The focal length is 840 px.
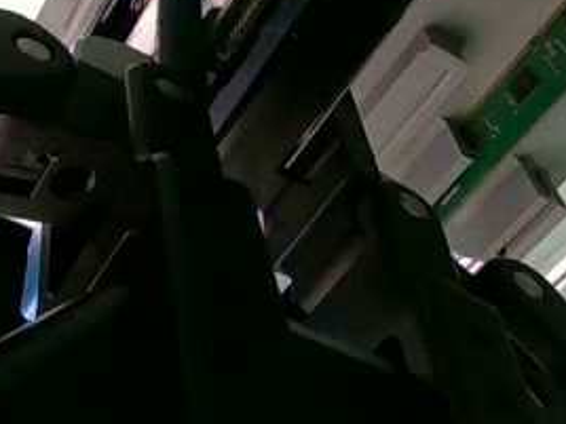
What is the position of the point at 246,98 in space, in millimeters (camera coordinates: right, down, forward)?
(-6, -18, 133)

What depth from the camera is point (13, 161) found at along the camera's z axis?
0.10 meters

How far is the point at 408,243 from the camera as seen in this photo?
0.12 meters

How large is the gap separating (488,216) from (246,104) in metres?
0.22

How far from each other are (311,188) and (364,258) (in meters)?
0.02

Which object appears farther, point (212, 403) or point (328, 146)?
point (328, 146)

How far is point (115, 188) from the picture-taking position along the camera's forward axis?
0.359 ft

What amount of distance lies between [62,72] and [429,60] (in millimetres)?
202

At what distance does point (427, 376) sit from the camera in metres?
0.09

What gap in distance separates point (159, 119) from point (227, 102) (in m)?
0.03

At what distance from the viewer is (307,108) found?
5.26 inches

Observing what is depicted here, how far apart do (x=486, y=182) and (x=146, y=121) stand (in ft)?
0.82

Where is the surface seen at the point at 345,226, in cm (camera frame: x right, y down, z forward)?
(0.9, 0.2, 13.0)

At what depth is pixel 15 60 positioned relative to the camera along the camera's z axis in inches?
4.01

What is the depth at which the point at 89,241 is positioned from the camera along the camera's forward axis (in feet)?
0.35

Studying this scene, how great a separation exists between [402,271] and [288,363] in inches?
1.31

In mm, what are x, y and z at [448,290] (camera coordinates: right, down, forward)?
(20, 9, 108)

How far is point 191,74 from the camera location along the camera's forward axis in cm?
12.1

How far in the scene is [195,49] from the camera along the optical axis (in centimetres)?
12.9
